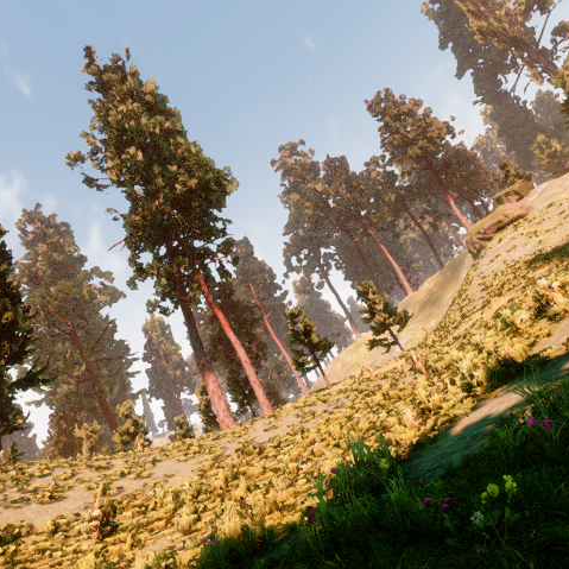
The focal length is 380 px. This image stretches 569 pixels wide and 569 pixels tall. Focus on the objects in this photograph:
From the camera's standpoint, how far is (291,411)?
17894 millimetres

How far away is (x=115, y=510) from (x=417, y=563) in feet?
35.6

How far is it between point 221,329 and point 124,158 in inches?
1061

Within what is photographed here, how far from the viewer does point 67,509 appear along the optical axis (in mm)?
10207

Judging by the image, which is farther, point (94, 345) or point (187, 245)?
point (94, 345)

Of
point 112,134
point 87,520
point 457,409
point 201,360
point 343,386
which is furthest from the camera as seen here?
point 112,134

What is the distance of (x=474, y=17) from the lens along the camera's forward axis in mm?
72790

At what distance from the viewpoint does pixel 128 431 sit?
1323 inches

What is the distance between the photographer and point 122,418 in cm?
3468

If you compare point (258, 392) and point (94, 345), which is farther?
point (94, 345)

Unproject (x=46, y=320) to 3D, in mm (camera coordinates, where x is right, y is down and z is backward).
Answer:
(-37386, 5653, -56760)

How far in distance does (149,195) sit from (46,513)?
31279 mm

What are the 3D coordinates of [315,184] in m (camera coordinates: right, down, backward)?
(5.42, -18.45, -72.69)

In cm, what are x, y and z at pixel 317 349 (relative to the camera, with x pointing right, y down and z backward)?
(216, 452, -2601)

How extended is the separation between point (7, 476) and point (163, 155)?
3123 cm

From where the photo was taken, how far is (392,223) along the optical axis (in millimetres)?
75332

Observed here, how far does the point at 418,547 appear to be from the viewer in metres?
2.17

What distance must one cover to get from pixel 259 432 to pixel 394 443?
8874 millimetres

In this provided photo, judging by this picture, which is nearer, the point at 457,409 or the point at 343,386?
the point at 457,409

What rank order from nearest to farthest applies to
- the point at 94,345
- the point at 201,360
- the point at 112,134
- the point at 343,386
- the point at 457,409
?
the point at 457,409, the point at 343,386, the point at 201,360, the point at 112,134, the point at 94,345

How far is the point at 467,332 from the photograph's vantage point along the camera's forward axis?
18.8 metres

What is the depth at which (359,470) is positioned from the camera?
3869mm

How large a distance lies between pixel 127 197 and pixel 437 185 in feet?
192
